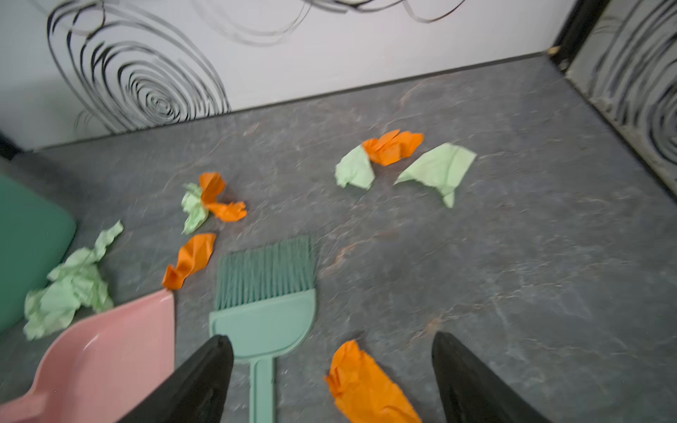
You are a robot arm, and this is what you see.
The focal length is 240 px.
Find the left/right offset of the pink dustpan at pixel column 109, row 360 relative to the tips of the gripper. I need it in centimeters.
Lining my fingers up with the pink dustpan at pixel column 109, row 360 takes a sideways move of 25 centimeters to the left.
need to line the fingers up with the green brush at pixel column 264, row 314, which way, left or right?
Horizontally, the green brush at pixel column 264, row 314 is offset from the gripper to the left.
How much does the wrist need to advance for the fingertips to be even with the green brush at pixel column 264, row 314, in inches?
Looking down the gripper's axis, the fingertips are behind the green brush at pixel column 264, row 314 by 5 inches.
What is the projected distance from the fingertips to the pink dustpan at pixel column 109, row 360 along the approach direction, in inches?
The fingertips would draw even with the pink dustpan at pixel column 109, row 360 after a forward move of 4 inches.
